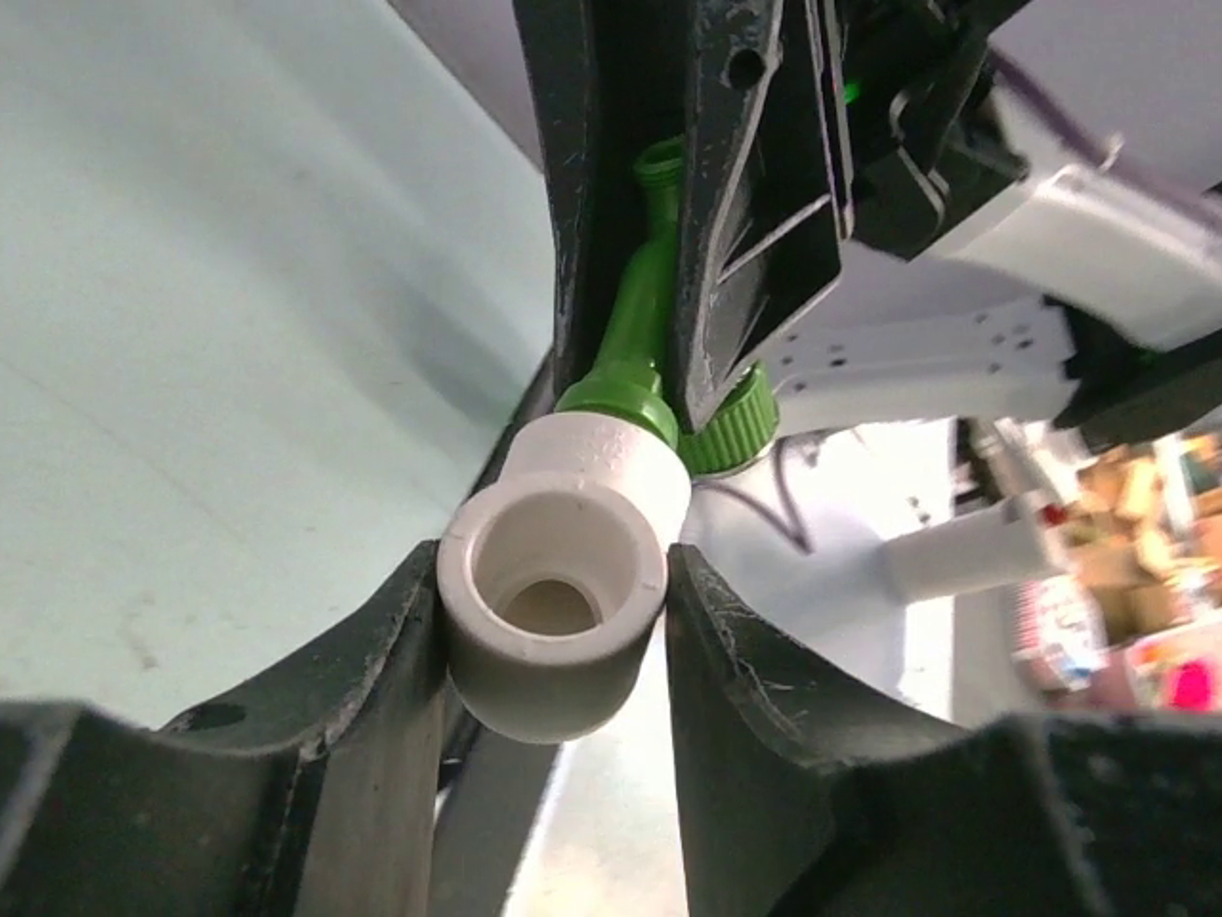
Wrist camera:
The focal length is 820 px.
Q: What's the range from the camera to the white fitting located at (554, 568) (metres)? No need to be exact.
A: It's roughly 0.14 metres from the lens.
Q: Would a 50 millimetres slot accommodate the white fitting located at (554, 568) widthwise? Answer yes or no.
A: Yes.
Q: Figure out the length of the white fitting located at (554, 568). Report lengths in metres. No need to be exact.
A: It's about 0.06 metres long.
